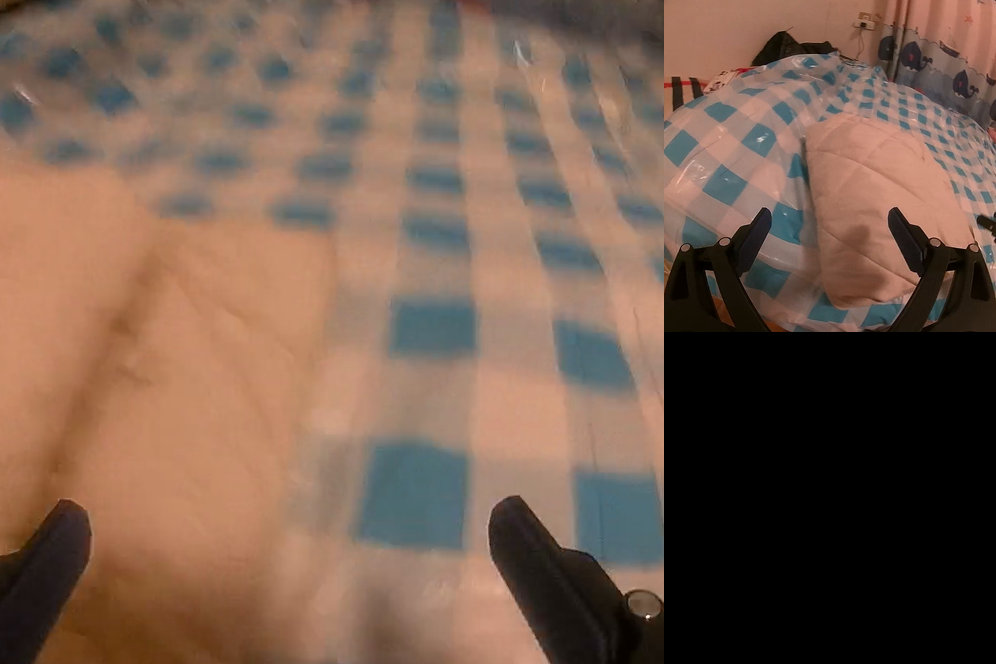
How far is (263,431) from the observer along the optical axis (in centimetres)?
18.8

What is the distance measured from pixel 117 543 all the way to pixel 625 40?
114.0cm

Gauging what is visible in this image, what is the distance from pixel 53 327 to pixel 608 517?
27.2cm

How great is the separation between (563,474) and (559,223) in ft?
0.810

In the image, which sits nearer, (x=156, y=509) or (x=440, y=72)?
(x=156, y=509)

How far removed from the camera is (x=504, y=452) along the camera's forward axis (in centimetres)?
23.8

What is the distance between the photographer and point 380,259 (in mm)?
349

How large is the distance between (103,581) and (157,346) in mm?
105

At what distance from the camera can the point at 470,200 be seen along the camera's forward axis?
40.8cm

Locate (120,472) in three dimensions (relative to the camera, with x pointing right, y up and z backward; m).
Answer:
(-0.077, -0.051, -0.162)

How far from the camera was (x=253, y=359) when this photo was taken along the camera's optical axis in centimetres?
21.4

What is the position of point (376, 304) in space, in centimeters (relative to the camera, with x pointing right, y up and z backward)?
(2.8, 1.8, -31.4)

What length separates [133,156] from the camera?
493mm

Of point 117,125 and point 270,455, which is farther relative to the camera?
point 117,125

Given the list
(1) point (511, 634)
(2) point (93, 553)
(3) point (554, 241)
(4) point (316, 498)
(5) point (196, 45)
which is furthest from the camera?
(5) point (196, 45)

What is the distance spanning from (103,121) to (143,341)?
0.464 m

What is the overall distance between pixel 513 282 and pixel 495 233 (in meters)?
0.060

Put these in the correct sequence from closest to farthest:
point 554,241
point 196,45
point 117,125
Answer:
1. point 554,241
2. point 117,125
3. point 196,45

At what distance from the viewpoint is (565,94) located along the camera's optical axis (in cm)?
58.2

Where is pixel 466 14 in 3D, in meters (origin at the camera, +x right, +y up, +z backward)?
(0.236, 0.535, -0.678)

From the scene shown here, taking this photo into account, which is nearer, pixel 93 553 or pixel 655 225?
pixel 93 553

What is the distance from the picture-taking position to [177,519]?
151mm

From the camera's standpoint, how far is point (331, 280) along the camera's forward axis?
263mm
